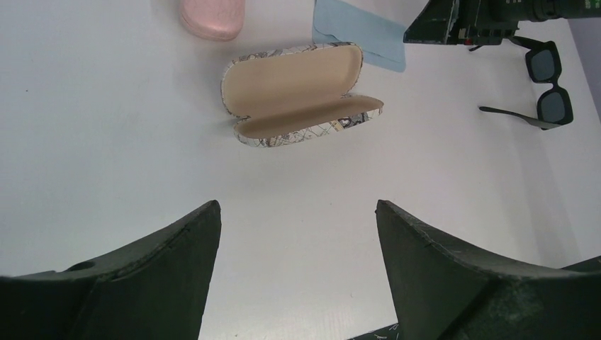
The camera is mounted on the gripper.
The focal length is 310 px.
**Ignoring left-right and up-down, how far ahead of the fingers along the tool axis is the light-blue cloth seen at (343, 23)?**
30.9 cm.

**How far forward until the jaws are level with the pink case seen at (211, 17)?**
21.3 cm.

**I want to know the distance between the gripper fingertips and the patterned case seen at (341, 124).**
15.7 cm.

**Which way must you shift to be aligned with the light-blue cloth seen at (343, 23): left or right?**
Right.

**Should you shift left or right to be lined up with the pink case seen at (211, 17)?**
Left.

